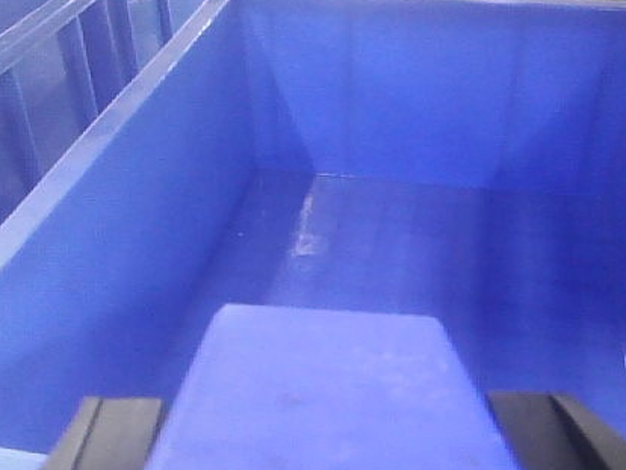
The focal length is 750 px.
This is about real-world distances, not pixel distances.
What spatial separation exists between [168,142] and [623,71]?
1.166 feet

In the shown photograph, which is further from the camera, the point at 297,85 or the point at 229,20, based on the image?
the point at 297,85

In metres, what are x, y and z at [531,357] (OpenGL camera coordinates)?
(0.148, -0.083, -0.501)

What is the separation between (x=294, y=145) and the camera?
2.233ft

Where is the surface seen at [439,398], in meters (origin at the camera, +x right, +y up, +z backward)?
(0.015, -0.020, -0.089)

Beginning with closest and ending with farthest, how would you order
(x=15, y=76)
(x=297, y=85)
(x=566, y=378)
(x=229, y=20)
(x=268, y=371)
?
(x=268, y=371)
(x=566, y=378)
(x=15, y=76)
(x=229, y=20)
(x=297, y=85)

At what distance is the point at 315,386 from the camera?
0.089m

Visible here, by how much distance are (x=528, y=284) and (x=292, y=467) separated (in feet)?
1.685

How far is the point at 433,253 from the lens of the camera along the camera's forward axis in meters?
0.595

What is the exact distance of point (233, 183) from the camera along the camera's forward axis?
0.632 meters

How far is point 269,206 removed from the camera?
65.2 cm

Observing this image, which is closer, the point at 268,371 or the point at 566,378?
the point at 268,371

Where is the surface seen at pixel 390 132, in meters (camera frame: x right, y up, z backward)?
(0.069, 0.091, -0.654)

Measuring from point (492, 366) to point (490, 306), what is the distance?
0.200 feet

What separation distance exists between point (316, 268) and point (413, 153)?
5.99 inches

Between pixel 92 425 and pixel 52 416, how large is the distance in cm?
31.1

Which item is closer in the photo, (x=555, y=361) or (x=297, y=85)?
(x=555, y=361)

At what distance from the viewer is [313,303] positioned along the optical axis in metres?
0.550

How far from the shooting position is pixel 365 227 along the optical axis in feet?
2.049

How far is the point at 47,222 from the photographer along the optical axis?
14.50 inches

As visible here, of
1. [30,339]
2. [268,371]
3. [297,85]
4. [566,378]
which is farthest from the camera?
[297,85]

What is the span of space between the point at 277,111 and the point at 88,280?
306 mm

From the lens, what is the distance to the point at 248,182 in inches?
26.43
